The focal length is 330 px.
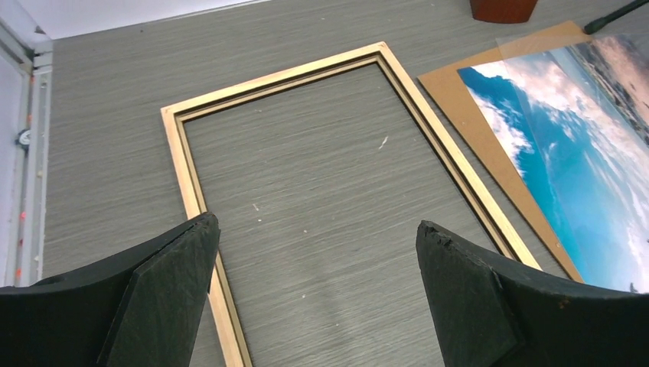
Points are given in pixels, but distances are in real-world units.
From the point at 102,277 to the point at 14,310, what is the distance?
26mm

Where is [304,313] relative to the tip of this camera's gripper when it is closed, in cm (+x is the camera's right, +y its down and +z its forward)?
(-1.8, 11.7, 19.6)

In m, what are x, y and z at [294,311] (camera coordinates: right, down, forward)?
(-0.032, 0.134, 0.346)

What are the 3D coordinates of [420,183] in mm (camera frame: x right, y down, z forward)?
(120, -1, 415)

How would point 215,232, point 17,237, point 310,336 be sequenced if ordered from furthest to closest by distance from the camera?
1. point 17,237
2. point 310,336
3. point 215,232

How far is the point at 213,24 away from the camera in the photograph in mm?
540

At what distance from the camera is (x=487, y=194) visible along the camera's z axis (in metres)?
0.39

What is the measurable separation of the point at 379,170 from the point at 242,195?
17.4 cm

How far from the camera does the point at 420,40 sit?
52.7 centimetres

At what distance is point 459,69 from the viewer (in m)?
0.49

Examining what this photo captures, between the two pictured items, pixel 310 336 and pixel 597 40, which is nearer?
pixel 310 336

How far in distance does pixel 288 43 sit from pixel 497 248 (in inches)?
16.48

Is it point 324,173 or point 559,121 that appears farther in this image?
point 559,121

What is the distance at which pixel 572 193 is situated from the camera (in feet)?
1.33

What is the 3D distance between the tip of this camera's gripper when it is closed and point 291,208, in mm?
251

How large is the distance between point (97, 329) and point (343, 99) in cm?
43.7

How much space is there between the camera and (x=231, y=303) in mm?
342

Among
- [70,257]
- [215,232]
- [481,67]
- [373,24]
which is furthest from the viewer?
[373,24]

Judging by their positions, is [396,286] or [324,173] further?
[324,173]

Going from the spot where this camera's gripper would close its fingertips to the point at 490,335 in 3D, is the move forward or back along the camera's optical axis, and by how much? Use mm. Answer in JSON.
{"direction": "back", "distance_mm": 65}

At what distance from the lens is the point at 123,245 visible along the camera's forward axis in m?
0.37

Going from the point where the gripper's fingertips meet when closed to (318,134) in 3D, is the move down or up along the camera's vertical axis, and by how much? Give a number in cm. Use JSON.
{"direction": "up", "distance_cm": 8.6}

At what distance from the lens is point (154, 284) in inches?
3.57

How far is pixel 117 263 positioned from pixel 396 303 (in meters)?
0.31

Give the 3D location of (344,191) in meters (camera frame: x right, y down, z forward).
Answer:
(0.024, 0.009, 0.408)

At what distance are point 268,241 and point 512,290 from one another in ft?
1.06

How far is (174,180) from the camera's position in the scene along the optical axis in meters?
0.41
